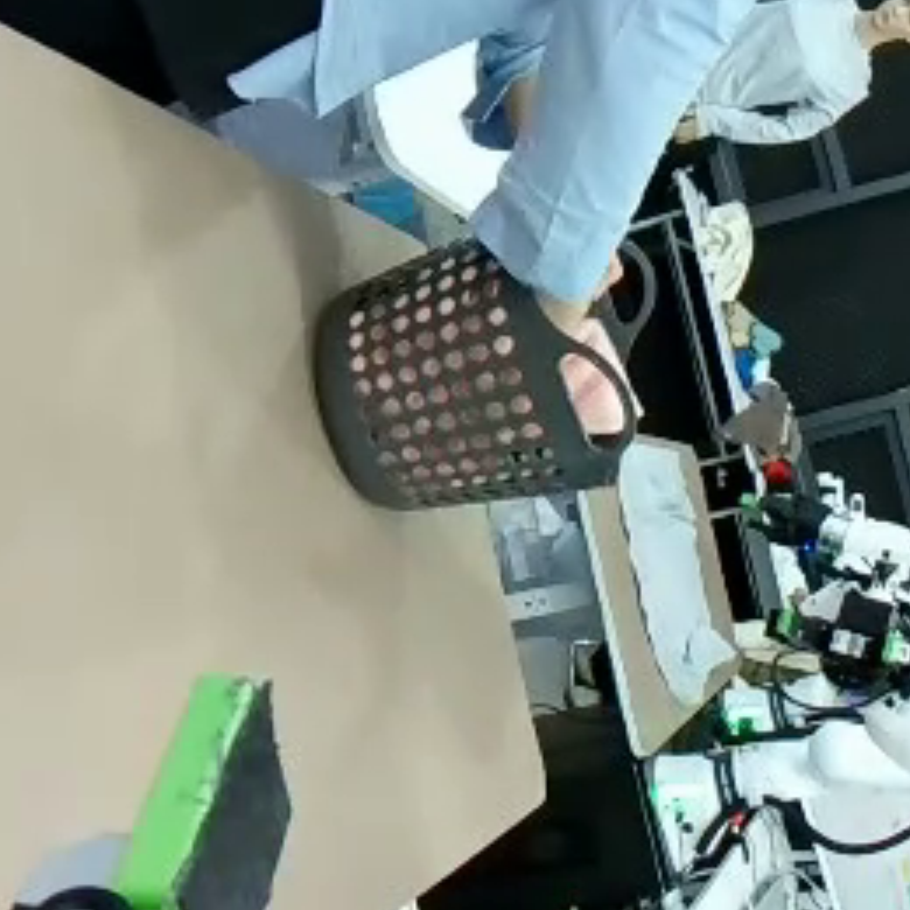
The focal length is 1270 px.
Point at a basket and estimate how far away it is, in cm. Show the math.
Location: (446, 407)
Edges: (454, 247), (490, 497)
Size in the image = sqrt((490 - 454)**2 + (497 - 247)**2) = 253 px
Physical size ~ 19.5 cm
Depth = focal length * physical size / size in the image = 1270 * 19.5 / 253 = 97.9 cm
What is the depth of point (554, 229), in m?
0.869
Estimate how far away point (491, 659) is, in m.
1.194
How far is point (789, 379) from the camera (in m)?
5.007
